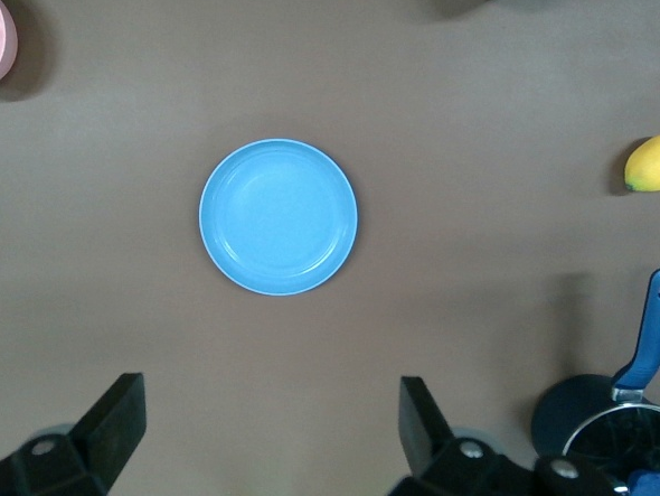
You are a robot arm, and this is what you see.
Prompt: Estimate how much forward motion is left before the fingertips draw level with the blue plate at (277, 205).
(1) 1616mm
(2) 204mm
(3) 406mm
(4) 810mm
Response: 3

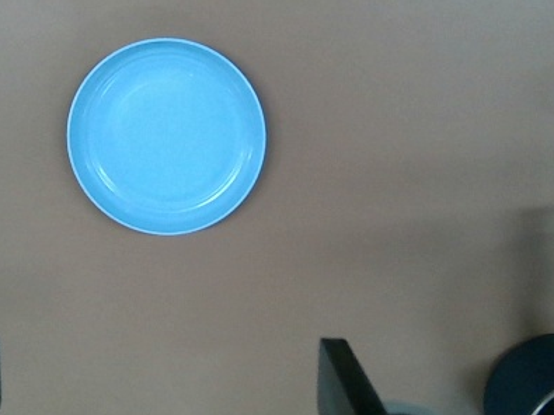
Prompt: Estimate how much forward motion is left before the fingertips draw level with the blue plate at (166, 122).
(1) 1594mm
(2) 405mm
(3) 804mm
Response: 2

